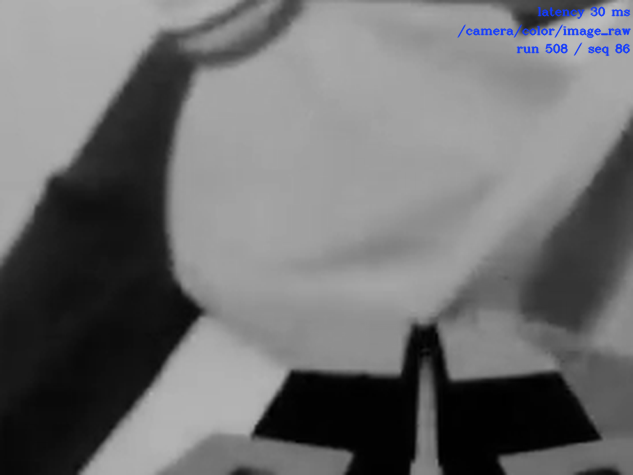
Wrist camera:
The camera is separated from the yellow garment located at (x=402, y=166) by 11.0 inches.
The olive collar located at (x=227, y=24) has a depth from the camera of 14.3 inches.
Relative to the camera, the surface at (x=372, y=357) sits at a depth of 3.9 inches.
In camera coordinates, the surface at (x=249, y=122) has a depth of 12.1 inches.
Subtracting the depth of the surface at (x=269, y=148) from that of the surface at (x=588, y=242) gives -2.6 inches.
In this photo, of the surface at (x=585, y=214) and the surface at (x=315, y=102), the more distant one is the surface at (x=315, y=102).
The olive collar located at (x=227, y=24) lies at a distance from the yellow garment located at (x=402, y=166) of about 7.7 inches.
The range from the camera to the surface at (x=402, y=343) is 4.1 inches.
